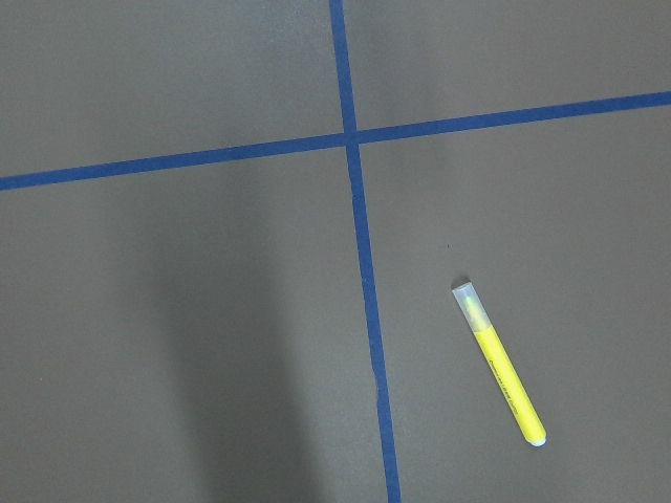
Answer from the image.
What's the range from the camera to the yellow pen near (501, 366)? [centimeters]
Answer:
36.7 centimeters
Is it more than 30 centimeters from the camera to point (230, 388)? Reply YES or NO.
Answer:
YES
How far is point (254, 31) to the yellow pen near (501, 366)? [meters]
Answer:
0.318 meters
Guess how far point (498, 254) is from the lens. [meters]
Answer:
0.373 meters
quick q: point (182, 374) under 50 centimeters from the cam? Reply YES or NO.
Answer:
YES
